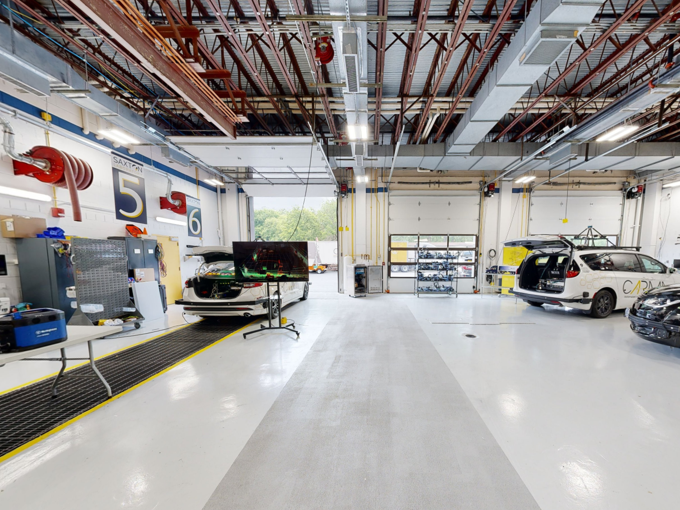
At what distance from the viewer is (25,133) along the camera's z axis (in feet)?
20.8

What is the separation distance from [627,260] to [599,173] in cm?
633

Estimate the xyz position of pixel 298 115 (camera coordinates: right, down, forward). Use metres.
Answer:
(-0.83, -3.32, 8.57)

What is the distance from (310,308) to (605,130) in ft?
23.6

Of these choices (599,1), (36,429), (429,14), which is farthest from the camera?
(429,14)

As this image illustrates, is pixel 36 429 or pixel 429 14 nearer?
pixel 36 429

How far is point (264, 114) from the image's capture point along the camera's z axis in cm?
842

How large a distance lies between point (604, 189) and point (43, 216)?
1496 cm

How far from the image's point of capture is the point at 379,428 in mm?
2363

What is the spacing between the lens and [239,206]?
40.1 feet

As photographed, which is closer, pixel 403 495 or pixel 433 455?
pixel 403 495

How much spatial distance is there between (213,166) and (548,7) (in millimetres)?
8926

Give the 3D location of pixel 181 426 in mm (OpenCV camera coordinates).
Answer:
(-1170, 1350, 2568)

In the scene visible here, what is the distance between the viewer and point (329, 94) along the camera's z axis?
7.15 meters

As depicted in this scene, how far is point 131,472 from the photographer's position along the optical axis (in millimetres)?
2056

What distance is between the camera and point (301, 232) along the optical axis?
28532 mm

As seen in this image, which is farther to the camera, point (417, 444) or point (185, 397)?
point (185, 397)

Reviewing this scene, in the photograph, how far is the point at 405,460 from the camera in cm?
198

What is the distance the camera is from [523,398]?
8.96 feet

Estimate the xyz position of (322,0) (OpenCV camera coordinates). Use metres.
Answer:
(-0.12, -3.31, 4.73)

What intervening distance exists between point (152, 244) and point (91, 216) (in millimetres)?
1289

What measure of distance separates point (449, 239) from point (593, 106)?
491 centimetres

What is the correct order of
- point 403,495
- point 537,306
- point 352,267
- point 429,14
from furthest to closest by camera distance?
point 352,267, point 537,306, point 429,14, point 403,495
